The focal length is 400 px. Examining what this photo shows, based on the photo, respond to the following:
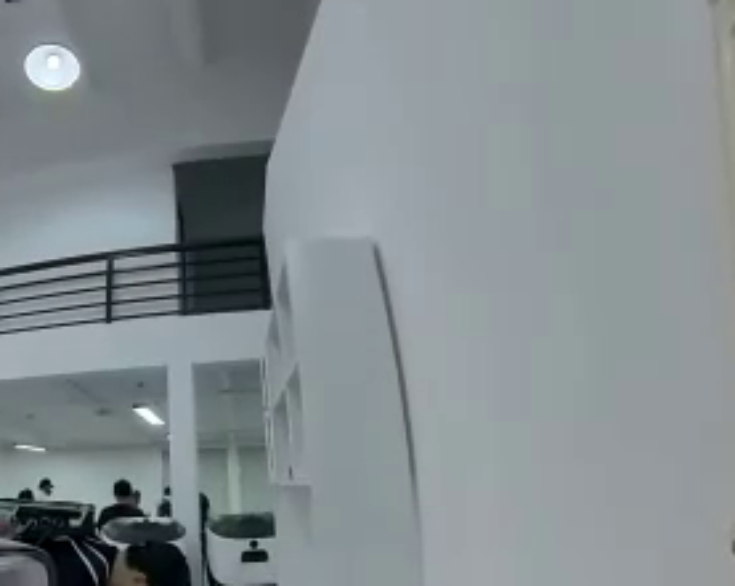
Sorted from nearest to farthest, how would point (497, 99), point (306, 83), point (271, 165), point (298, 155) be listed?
1. point (497, 99)
2. point (306, 83)
3. point (298, 155)
4. point (271, 165)

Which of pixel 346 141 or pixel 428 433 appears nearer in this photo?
pixel 428 433

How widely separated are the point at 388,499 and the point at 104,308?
343.0 cm

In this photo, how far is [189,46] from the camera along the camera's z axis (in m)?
3.996

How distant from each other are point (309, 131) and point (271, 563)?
228.3 cm

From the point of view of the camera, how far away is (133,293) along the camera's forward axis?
3401 mm

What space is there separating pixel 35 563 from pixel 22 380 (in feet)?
13.251

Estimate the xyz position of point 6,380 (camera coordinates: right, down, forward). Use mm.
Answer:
(-3270, 648, 2643)

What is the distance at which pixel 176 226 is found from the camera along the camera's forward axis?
3.887 meters

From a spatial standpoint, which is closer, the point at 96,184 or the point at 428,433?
the point at 428,433

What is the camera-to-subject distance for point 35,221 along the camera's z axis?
11.505 ft

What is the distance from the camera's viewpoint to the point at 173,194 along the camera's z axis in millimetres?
4070

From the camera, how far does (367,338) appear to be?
107.9cm

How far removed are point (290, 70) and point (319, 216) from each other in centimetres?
389.4

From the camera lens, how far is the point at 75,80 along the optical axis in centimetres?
333.0

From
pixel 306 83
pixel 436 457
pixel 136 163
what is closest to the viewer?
pixel 436 457

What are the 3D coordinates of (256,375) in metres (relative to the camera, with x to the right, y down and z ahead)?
(-1.000, 0.743, 3.619)

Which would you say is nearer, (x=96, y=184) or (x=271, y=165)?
(x=271, y=165)

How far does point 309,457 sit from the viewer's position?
900mm

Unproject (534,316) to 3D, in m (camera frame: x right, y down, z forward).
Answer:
(0.242, 0.027, 0.626)

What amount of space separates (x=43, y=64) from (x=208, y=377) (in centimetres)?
359.5

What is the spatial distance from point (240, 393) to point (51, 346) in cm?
199.6

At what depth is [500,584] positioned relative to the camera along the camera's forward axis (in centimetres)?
60.2
